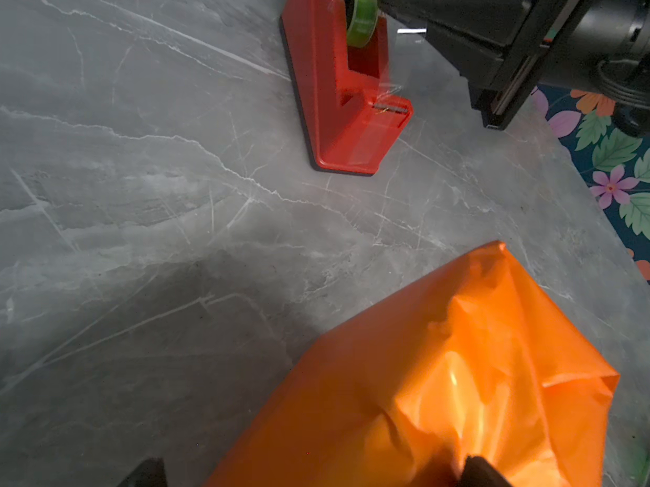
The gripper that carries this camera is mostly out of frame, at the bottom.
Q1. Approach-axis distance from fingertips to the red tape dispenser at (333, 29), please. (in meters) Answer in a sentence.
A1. The gripper's remaining advance to be level with the red tape dispenser at (333, 29) is 0.225 meters.

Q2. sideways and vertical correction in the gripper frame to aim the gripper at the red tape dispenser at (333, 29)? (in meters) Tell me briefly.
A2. Shift 0.010 meters right and 0.120 meters up.

